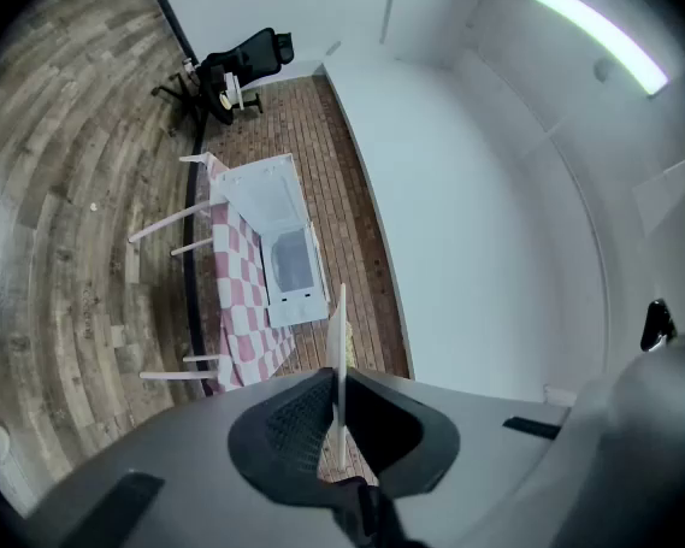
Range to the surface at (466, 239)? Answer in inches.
42.8 inches
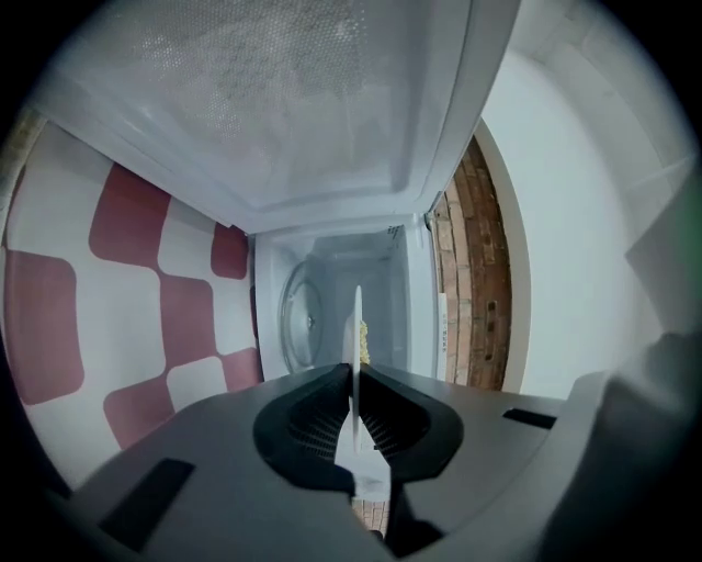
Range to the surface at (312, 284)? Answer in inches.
13.7 inches
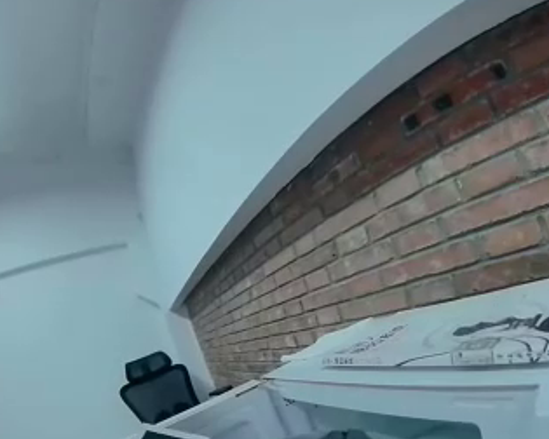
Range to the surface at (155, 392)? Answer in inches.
62.5 inches
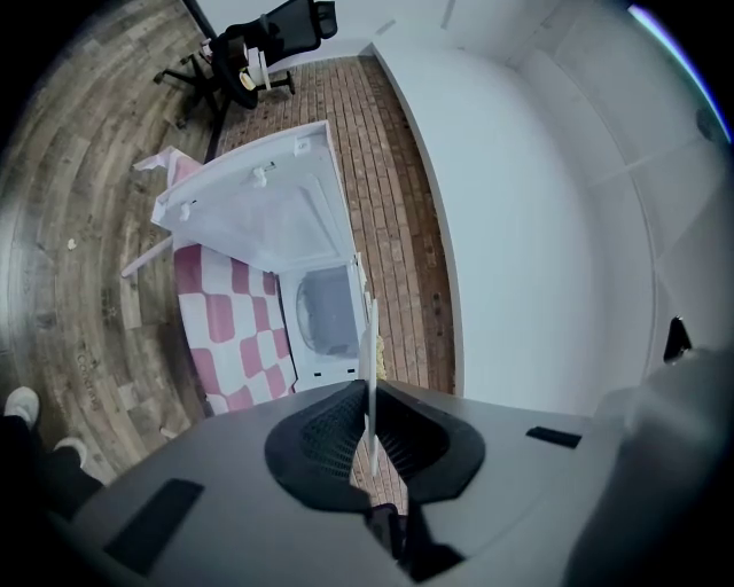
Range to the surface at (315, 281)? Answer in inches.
19.5 inches
